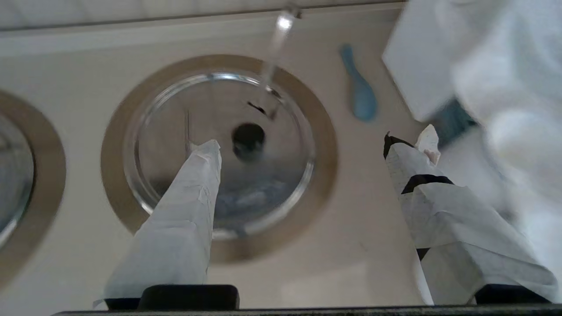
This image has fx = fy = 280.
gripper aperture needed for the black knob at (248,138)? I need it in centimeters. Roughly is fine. 4 cm
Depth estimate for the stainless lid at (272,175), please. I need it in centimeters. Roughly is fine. 38 cm
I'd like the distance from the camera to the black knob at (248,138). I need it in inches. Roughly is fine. 15 in
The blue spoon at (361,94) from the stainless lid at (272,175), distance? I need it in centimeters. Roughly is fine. 19 cm
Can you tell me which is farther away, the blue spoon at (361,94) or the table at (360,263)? the blue spoon
